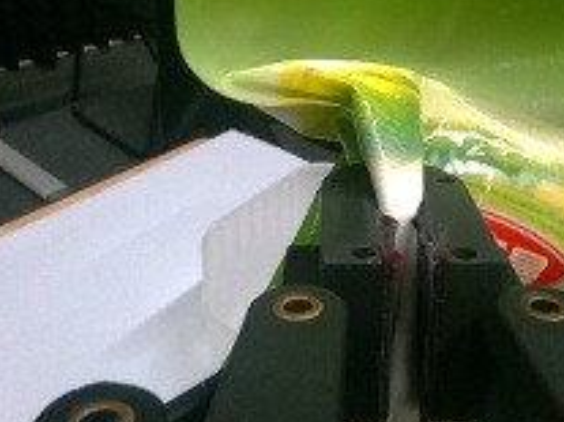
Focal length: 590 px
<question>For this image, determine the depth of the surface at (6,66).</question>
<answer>The estimated depth of the surface at (6,66) from the camera is 2299 mm.</answer>
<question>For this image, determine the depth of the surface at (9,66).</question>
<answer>The estimated depth of the surface at (9,66) from the camera is 2310 mm.</answer>
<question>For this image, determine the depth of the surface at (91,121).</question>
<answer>The estimated depth of the surface at (91,121) from the camera is 2025 mm.</answer>
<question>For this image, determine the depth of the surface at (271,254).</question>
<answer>The estimated depth of the surface at (271,254) from the camera is 390 mm.</answer>
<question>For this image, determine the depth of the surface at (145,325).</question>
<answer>The estimated depth of the surface at (145,325) from the camera is 409 mm.</answer>
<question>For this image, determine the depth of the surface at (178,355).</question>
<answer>The estimated depth of the surface at (178,355) from the camera is 390 mm.</answer>
